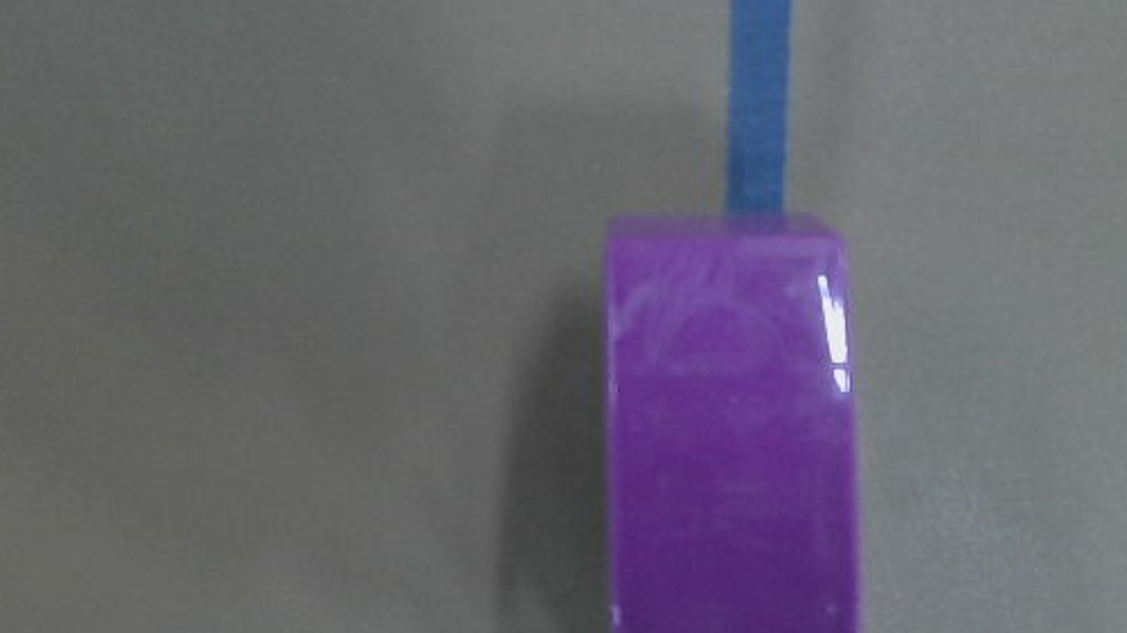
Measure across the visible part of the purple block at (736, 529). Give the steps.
True size ~ 3.3 cm
Edge pixels: (610, 533), (856, 527)
Size in the image = sqrt((856 - 610)**2 + (533 - 527)**2) = 246 px
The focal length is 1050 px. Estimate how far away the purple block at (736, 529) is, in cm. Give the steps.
Depth = focal length * true size / size in the image = 1050 * 3.3 / 246 = 14.1 cm
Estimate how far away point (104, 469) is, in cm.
17.3
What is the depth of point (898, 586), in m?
0.184
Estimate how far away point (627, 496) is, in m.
0.135
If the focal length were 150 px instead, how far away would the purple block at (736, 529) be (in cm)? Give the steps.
Depth = focal length * true size / size in the image = 150 * 3.3 / 246 = 2.0 cm
